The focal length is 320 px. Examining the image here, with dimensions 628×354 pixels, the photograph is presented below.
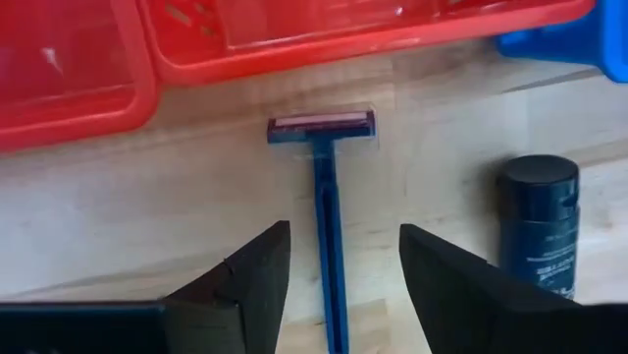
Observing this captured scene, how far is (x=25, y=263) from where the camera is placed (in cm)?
12.6

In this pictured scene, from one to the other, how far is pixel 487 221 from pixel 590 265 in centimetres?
7.4

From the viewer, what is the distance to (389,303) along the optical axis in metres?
0.16

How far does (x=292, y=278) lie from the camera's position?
0.480 feet

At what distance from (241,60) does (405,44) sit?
4.0 centimetres

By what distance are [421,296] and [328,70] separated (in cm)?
9.1

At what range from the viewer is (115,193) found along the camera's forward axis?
0.413 feet

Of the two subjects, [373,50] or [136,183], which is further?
[136,183]

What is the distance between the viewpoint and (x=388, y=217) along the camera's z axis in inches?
5.82

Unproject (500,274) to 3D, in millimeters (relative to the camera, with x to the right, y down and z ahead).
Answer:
(40, 21, 69)

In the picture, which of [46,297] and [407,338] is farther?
[407,338]

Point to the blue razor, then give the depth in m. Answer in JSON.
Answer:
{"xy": [327, 212], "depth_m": 0.139}

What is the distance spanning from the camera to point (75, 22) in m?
0.11

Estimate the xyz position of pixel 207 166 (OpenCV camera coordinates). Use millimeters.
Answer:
(-44, -6, 130)

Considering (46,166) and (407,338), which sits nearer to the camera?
(46,166)

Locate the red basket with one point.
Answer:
(293, 39)

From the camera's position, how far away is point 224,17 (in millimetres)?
117

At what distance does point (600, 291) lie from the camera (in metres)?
0.18

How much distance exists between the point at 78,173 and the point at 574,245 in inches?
8.45
